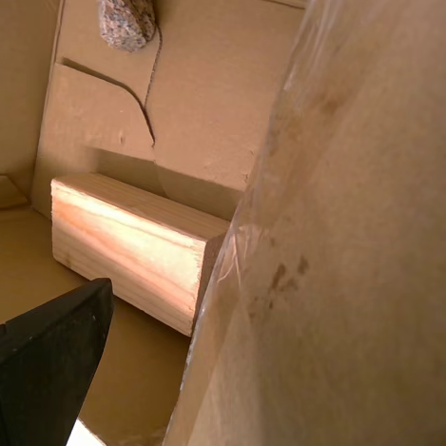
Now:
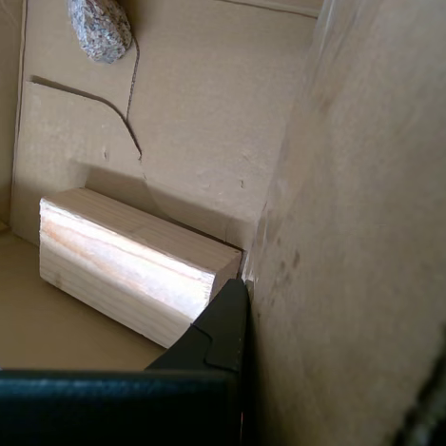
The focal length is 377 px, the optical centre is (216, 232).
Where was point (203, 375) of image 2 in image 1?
on the gripper
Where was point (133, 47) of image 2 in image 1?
[156, 36]
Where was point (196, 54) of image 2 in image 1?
[214, 47]
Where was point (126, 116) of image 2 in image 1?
[144, 103]
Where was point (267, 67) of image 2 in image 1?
[281, 64]
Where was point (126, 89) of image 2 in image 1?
[147, 77]
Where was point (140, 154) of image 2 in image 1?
[153, 141]
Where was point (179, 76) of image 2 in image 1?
[196, 68]
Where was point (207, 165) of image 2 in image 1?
[215, 157]
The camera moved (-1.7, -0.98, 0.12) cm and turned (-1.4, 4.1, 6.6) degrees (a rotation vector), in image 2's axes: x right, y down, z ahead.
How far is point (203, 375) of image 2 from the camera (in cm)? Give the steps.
In image 1: it moves with the camera, so can't triangulate
Depth ~ 3.7 cm
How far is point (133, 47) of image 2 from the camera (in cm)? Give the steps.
In image 1: (156, 36)
Lens distortion: small
Corrected for the turn = (156, 36) rotated by (1.4, -4.1, -6.6) degrees = (104, 31)
Parallax in x = 104 - 133 = -29 px
Pixels from centre = 104 - 216 = -112 px
Depth = (focal length * move right - pixels from centre * move ahead) / parallax = (377 * (-1.7) - (-112) * 0.12) / (-29) = (-640.9 - (-13.44)) / (-29) = -627.46 / (-29) = 21.6 cm
